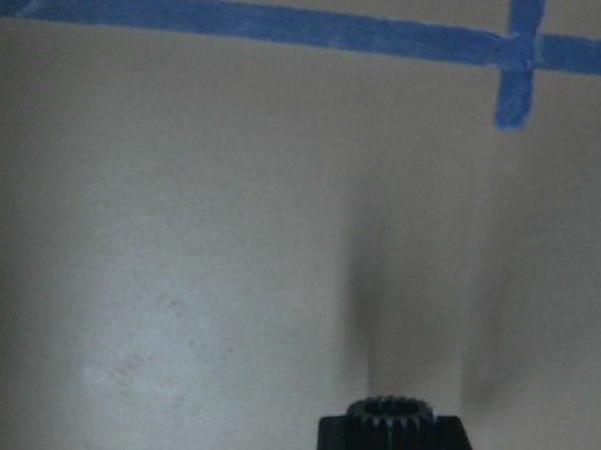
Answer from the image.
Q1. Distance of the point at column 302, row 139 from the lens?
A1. 0.18 m

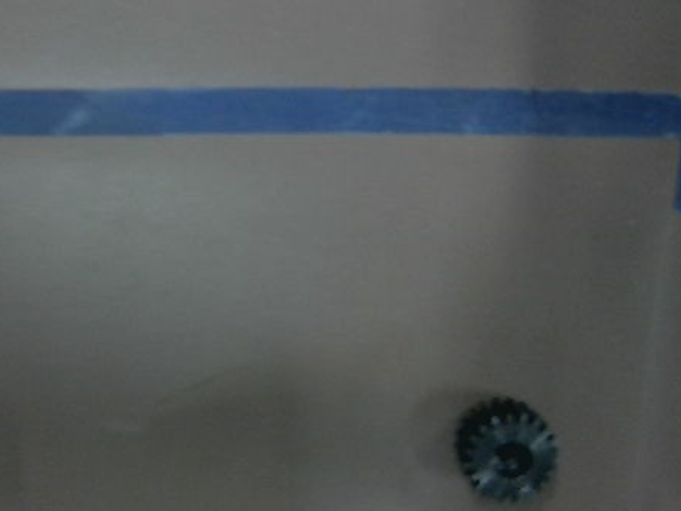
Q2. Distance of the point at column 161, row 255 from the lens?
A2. 0.16 m

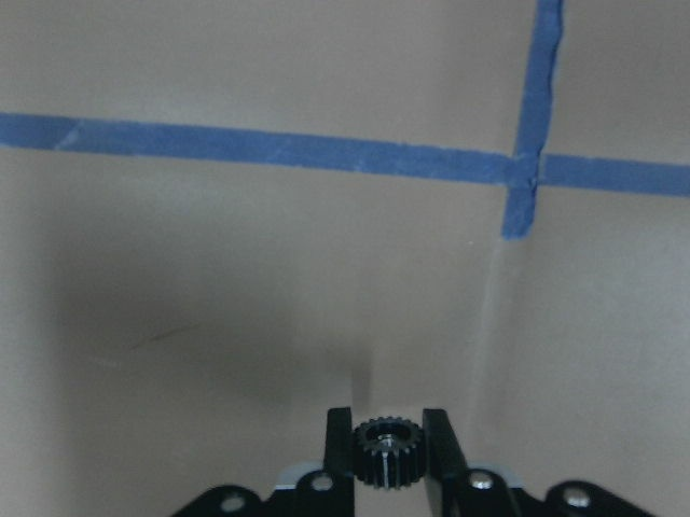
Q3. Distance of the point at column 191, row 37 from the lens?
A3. 0.15 m

